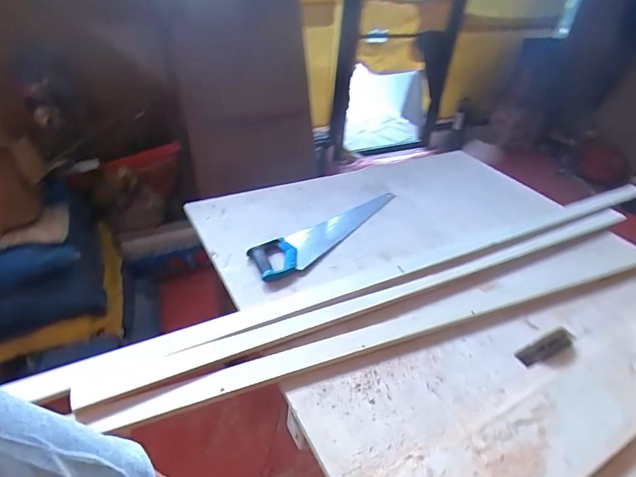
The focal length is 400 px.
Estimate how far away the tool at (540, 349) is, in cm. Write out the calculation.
Edge pixels: (520, 361), (570, 333)
Actual span parallel to the image plane ~ 13.2 cm
Apparent span = sqrt((570 - 520)**2 + (361 - 333)**2) = 57 px
Depth = focal length * actual span / apparent span = 400 * 13.2 / 57 = 92.6 cm
